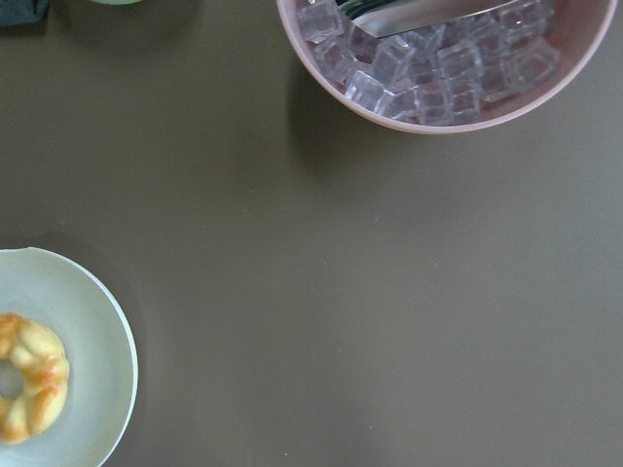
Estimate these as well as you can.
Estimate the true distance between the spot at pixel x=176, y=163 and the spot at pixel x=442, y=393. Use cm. The distance from the spot at pixel x=176, y=163 to the spot at pixel x=442, y=393 is 28cm.
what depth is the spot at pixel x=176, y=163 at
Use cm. Along the camera's viewing axis, the spot at pixel x=176, y=163 is 38cm out.
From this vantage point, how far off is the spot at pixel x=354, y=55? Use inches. From where the picture was taken, the spot at pixel x=354, y=55 is about 12in away.
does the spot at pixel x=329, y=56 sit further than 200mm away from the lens yes
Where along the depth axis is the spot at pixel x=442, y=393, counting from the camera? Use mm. The spot at pixel x=442, y=393 sits 352mm from the camera.
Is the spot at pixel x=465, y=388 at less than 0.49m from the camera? yes
